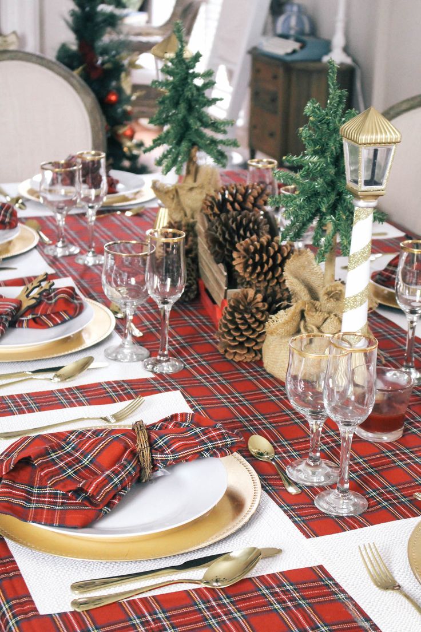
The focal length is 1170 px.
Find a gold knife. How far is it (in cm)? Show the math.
Location: (157, 572)
Opposite edges: (70, 587), (280, 549)
Apparent size = sqrt((280 - 70)**2 + (587 - 549)**2) = 213 px
Physical size ~ 22.8 cm
Depth = focal length * physical size / apparent size = 1170 * 22.8 / 213 = 125.2 cm
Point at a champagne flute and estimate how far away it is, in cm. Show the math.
Location: (348, 411)
Opposite edges: (340, 514), (354, 332)
Apparent size = sqrt((354 - 340)**2 + (514 - 332)**2) = 183 px
Physical size ~ 20.8 cm
Depth = focal length * physical size / apparent size = 1170 * 20.8 / 183 = 133.0 cm
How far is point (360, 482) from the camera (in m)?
1.445
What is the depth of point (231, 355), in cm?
178.7
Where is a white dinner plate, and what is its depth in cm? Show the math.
Location: (162, 502)
Opposite edges: (46, 528), (226, 475)
Apparent size = sqrt((226 - 46)**2 + (528 - 475)**2) = 188 px
Physical size ~ 21.7 cm
Depth = focal length * physical size / apparent size = 1170 * 21.7 / 188 = 135.0 cm
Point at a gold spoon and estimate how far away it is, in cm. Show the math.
Location: (211, 579)
Opposite edges: (72, 607), (258, 560)
Apparent size = sqrt((258 - 72)**2 + (607 - 560)**2) = 192 px
Physical size ~ 20.6 cm
Depth = focal length * physical size / apparent size = 1170 * 20.6 / 192 = 125.5 cm
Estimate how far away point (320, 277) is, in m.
1.700
